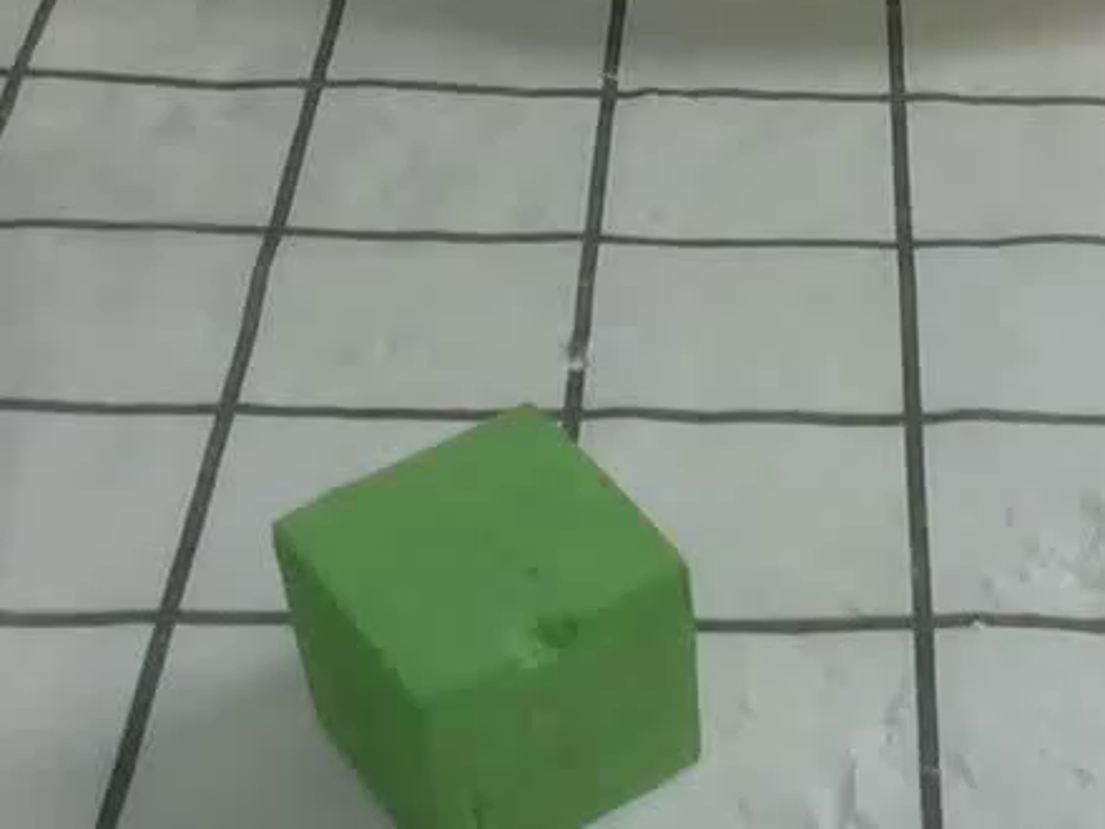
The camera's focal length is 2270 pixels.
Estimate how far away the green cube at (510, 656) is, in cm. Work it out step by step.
Real size ≈ 4.8 cm
Edges: (400, 460), (600, 817)
Size in pixels = √((600 − 400)² + (817 − 460)²) = 409 px
Distance from the camera = focal length × real size / size in pixels = 2270 × 4.8 / 409 = 26.6 cm
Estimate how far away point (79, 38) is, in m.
0.390
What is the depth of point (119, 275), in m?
0.344
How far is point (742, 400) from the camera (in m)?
0.328
